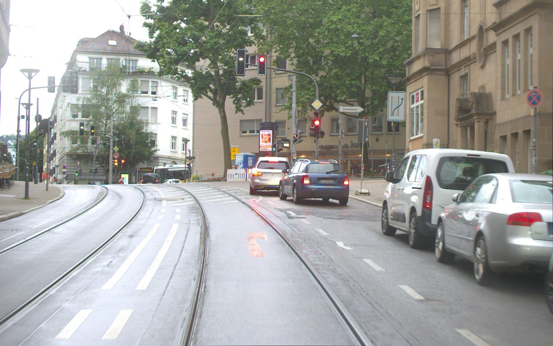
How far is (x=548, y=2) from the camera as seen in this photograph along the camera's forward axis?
96.8ft

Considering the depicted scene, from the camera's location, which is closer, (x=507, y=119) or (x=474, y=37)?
(x=507, y=119)

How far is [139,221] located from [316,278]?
10.2 metres

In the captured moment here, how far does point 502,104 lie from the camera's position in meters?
37.1

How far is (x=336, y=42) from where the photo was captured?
69.7 m

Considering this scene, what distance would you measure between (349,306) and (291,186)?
965 inches

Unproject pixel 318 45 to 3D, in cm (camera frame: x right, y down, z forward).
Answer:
(335, -938, 7555)

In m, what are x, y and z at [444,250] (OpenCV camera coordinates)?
(2.58, 1.22, 15.02)

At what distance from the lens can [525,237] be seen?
37.8ft

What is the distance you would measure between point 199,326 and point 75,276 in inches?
147

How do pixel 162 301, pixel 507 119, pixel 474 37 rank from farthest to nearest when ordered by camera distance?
pixel 474 37, pixel 507 119, pixel 162 301

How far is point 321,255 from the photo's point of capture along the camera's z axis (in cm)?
1487

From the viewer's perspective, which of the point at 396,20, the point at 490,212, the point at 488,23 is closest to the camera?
the point at 490,212

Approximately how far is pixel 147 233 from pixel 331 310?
9.07 m

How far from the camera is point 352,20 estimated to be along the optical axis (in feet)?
226

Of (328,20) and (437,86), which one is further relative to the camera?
(328,20)

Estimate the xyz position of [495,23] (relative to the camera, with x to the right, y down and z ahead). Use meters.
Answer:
(8.51, -5.60, 38.08)

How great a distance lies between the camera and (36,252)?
49.7ft

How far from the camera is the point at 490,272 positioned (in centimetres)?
1218

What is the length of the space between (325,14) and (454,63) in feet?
92.1

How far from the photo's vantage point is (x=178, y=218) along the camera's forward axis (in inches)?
902

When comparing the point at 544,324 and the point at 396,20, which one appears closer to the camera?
the point at 544,324

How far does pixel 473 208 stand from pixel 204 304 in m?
4.97
